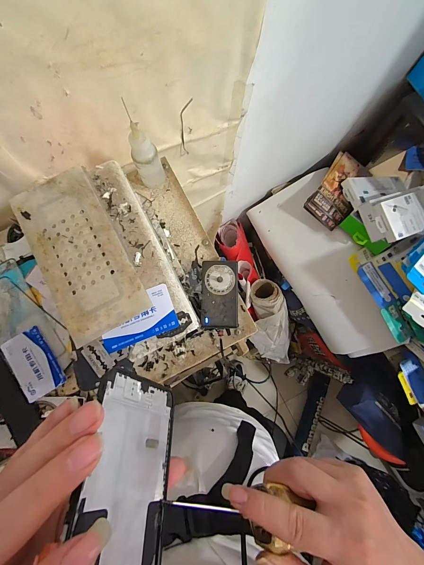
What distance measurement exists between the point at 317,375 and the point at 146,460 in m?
1.314

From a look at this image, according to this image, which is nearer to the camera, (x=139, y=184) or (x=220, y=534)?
(x=220, y=534)

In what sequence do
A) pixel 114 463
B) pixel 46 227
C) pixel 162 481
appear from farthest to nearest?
pixel 46 227, pixel 162 481, pixel 114 463

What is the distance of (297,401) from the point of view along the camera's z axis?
132.4 centimetres

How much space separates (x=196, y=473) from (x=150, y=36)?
1.751 feet

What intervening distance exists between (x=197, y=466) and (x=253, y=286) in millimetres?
657

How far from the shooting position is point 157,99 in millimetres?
386

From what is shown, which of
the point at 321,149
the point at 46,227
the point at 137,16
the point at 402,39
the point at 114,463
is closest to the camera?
the point at 114,463

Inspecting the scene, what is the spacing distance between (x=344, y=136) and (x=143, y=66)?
2.212 feet

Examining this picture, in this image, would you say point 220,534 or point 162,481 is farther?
point 220,534

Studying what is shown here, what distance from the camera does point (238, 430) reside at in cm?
47.7

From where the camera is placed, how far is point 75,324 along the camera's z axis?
24.3cm

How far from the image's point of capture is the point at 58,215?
0.263 metres

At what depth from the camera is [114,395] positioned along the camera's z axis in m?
0.159

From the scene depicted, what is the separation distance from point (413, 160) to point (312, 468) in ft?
3.450

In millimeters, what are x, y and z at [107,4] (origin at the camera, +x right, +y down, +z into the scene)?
(-107, -285, 270)

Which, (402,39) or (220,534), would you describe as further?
(402,39)

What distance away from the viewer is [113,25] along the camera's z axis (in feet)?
0.940

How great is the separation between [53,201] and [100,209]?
0.049 metres

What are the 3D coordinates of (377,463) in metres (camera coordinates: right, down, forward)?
(0.811, 0.887, 1.287)

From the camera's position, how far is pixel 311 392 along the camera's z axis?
1.301m

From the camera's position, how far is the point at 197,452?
35.9cm

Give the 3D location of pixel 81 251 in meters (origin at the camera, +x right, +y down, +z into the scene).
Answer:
(-0.127, -0.030, 0.256)
